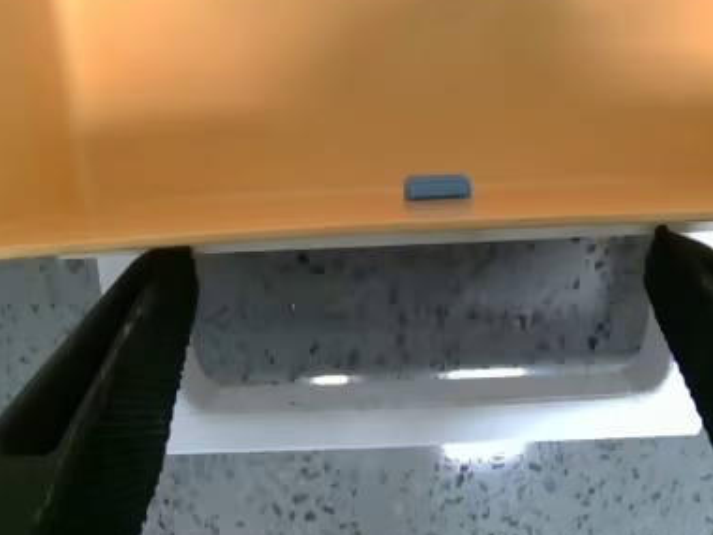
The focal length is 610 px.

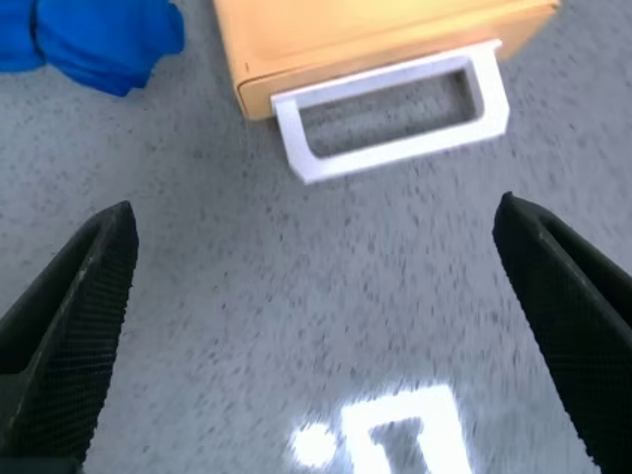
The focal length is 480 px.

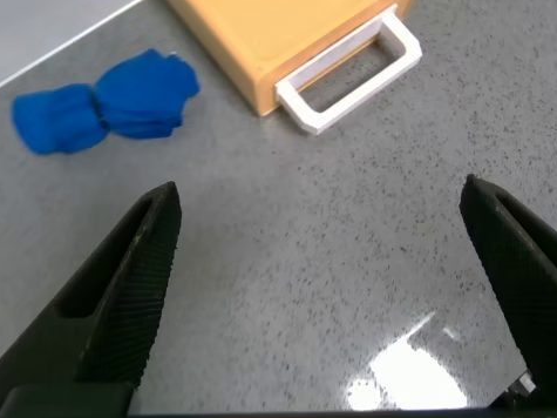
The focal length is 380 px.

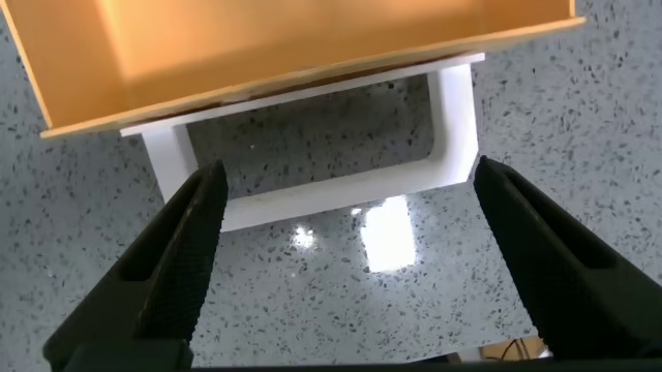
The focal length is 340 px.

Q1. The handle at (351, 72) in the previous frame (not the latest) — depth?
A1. Depth: 412 mm.

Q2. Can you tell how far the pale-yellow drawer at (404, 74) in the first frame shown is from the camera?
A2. The pale-yellow drawer at (404, 74) in the first frame shown sits about 161 mm away.

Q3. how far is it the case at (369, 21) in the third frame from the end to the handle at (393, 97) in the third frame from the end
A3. It comes to 81 mm.

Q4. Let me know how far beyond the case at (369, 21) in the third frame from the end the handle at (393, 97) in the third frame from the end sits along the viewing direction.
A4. About 73 mm further away.

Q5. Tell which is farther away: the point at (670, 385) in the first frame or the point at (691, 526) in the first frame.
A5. It's the point at (691, 526) in the first frame.

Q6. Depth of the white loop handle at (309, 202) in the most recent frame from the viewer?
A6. 161 mm.

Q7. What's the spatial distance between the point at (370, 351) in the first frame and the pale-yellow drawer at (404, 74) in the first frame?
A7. That's roughly 77 mm.

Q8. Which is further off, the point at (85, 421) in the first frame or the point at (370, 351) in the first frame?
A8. The point at (370, 351) in the first frame sits farther back.

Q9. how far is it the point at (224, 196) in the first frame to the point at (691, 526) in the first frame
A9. 172 mm or so.

